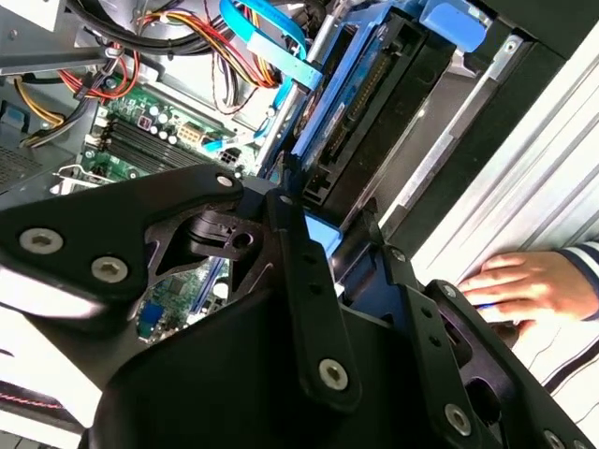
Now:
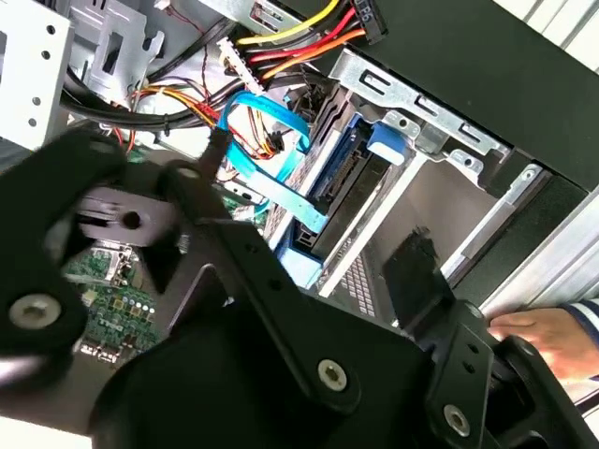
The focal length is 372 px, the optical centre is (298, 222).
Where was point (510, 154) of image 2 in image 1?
[492, 25]
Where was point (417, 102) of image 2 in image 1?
out of view
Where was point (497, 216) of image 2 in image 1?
[482, 91]
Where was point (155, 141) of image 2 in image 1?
[159, 79]
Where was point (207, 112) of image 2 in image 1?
[211, 33]
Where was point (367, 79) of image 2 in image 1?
out of view
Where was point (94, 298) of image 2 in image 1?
hidden
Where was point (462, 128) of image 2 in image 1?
out of view
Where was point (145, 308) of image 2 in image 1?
hidden
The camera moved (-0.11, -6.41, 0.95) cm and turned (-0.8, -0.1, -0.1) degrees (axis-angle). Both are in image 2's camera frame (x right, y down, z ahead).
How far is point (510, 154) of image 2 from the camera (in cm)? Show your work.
Match in image 1: (492, 25)
Lens distortion: small
Corrected for the turn = (492, 25) rotated by (0.8, 0.1, 0.1) degrees = (495, 18)
Parallax in y = 18 - 154 = -136 px
Pixels from centre = 18 - 222 = -204 px
Depth = (focal length × move down - pixels from centre × move ahead) / parallax = (372 × (-6.41) - (-204) × 0.95) / (-136) = (-2384.52 - (-193.8)) / (-136) = -2190.72 / (-136) = 16.1 cm
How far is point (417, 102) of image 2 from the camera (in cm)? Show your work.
Match in image 1: out of view, so can't triangulate
Estimated depth ≈ 14.8 cm
